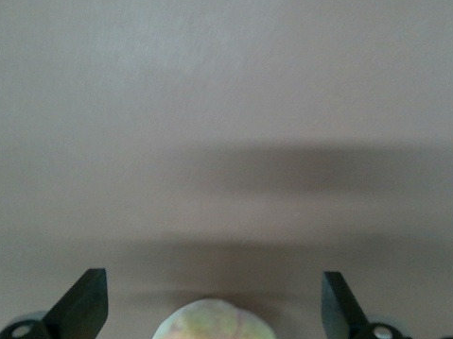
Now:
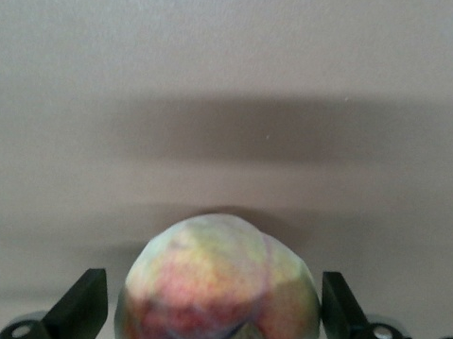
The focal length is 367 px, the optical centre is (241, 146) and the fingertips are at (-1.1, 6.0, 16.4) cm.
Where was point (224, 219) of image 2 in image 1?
[209, 304]
